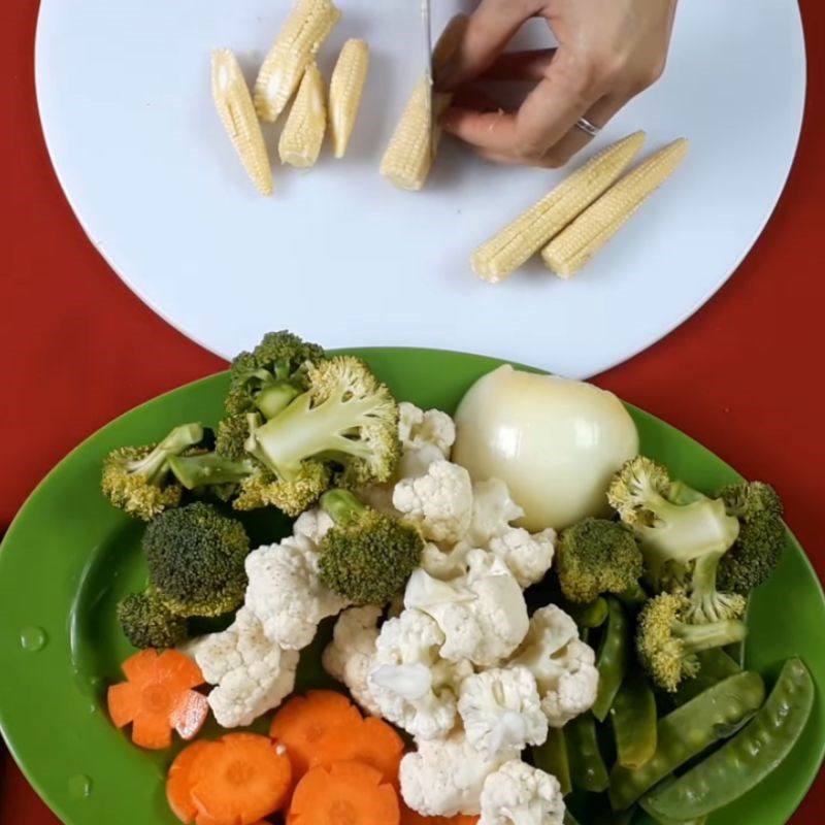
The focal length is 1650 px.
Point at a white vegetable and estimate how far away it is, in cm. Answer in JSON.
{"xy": [543, 442], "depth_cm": 71.4}
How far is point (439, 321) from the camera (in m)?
0.763
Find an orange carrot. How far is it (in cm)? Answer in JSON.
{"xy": [159, 698], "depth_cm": 68.5}
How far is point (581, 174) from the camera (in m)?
0.771
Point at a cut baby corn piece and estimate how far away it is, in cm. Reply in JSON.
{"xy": [420, 122], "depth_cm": 76.2}
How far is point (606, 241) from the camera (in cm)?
77.6
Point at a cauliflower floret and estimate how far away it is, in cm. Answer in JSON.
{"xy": [416, 677], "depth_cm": 64.9}
